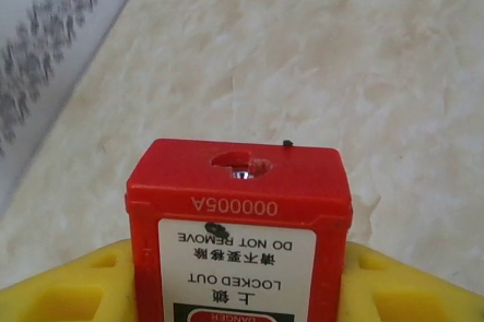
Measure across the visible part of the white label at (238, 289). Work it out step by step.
Real size ≈ 2.6 cm
Endpoints: (162, 284), (309, 295)
Size in the image = √((309 - 162)² + (295 - 284)²) = 147 px
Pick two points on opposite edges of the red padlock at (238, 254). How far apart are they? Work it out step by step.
Real size ≈ 3.6 cm
Endpoints: (133, 254), (343, 254)
Size in the image = 343 - 133 = 210 px
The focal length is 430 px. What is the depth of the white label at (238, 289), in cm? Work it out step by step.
Distance from the camera = focal length · real size / size in the image = 430 · 2.6 / 147 = 7.6 cm
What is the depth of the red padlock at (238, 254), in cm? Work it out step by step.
Distance from the camera = focal length · real size / size in the image = 430 · 3.6 / 210 = 7.4 cm
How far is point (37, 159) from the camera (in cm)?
55.3
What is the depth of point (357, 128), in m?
0.344
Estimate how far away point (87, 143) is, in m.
0.515
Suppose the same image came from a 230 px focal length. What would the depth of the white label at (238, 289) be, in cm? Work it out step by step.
Distance from the camera = focal length · real size / size in the image = 230 · 2.6 / 147 = 4.1 cm
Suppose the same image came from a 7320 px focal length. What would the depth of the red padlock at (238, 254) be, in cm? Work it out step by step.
Distance from the camera = focal length · real size / size in the image = 7320 · 3.6 / 210 = 125.5 cm
